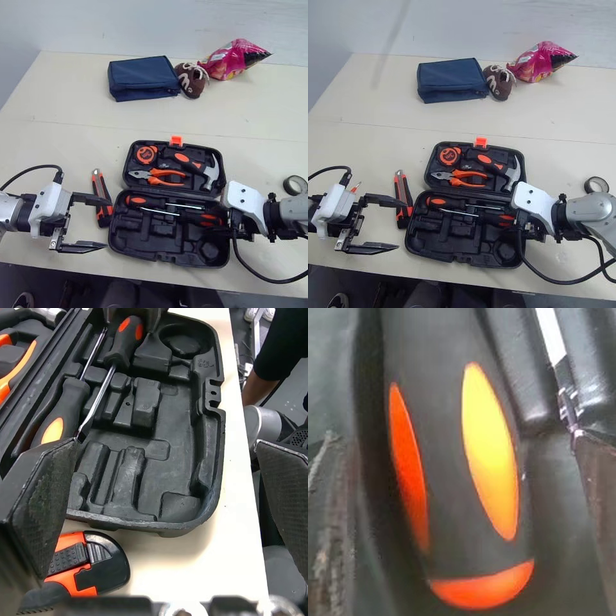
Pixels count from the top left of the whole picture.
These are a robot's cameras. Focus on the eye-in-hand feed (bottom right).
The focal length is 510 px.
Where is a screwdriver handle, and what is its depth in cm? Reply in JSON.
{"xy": [449, 457], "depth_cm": 9.6}
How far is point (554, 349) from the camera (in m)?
0.110
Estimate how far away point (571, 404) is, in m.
0.109
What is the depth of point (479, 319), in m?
0.113
